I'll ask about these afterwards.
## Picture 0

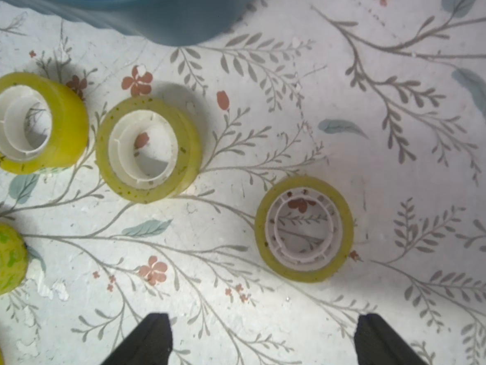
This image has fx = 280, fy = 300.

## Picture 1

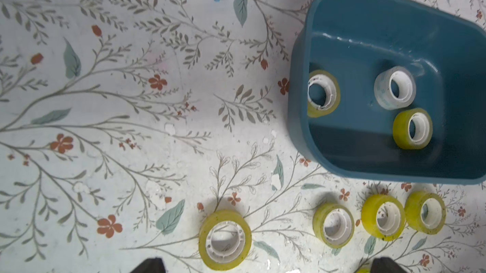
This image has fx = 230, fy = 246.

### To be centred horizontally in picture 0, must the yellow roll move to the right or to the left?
right

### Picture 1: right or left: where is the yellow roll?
right

